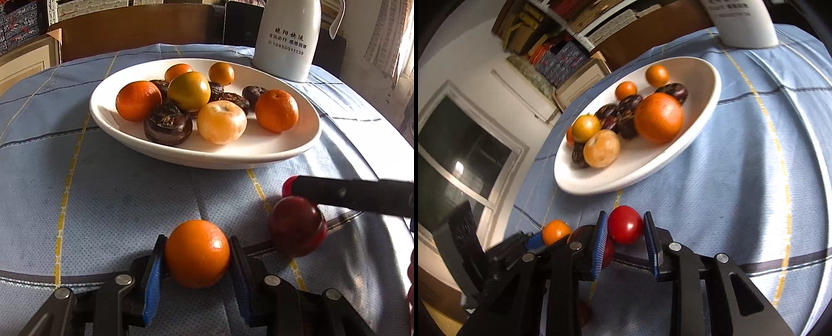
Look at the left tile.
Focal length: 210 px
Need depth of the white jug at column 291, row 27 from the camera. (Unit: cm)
33.1 centimetres

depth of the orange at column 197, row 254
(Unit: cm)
9.0 centimetres

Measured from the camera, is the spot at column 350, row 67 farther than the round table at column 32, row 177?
yes

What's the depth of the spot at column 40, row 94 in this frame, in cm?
27.7 centimetres

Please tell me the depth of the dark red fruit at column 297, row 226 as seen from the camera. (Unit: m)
0.109 metres

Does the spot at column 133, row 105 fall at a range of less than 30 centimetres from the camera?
yes

